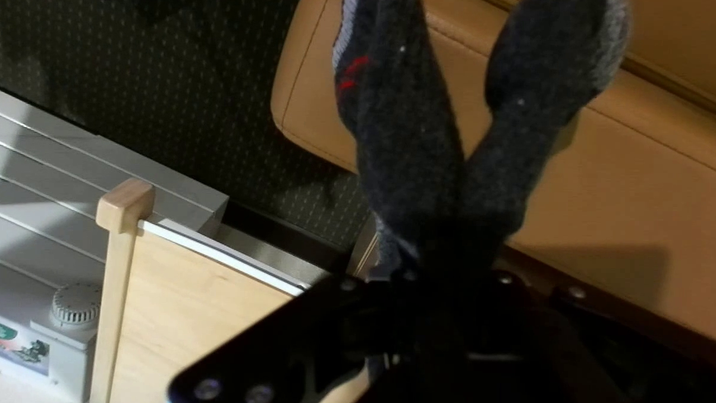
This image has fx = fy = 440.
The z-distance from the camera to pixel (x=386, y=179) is 5.3 in.
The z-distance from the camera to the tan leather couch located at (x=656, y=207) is 10.4 in.
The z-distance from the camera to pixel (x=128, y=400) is 17.5 in.
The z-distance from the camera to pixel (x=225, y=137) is 44.1 in.
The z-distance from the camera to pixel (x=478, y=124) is 9.9 in.
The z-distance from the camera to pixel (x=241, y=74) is 40.2 in.
